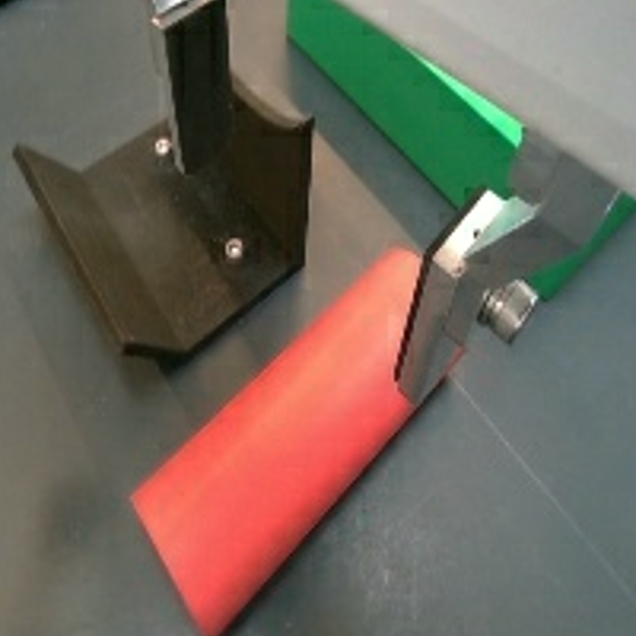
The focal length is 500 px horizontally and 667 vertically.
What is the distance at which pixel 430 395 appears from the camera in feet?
0.811

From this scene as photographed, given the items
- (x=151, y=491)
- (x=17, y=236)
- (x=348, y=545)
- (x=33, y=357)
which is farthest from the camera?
(x=17, y=236)

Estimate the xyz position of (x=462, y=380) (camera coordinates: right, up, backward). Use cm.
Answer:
(7.2, -2.3, -25.3)

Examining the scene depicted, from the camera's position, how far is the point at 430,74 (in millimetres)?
280

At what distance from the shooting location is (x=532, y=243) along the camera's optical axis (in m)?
0.100

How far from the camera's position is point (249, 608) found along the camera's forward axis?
198 millimetres

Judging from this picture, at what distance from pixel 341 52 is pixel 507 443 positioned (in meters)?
0.210

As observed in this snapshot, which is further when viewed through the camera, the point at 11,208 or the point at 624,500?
the point at 11,208

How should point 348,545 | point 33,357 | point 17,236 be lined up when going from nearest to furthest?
point 348,545 < point 33,357 < point 17,236

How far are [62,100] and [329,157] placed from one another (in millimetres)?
183

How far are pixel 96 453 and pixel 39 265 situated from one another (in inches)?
3.83

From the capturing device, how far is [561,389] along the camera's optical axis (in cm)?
25.5

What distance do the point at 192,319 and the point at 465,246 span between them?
165 mm

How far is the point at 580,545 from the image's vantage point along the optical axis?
22.1 centimetres

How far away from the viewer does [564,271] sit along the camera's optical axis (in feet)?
0.867

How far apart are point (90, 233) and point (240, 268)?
78 mm

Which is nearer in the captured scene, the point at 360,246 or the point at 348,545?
the point at 348,545

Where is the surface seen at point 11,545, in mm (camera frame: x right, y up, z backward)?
(-132, -74, -200)

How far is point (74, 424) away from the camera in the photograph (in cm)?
22.6

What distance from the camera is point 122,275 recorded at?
24.2 centimetres

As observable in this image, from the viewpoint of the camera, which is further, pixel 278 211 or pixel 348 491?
pixel 278 211

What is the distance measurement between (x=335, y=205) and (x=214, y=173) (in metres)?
0.073

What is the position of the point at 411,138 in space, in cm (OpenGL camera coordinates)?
(5.6, 8.2, -30.9)
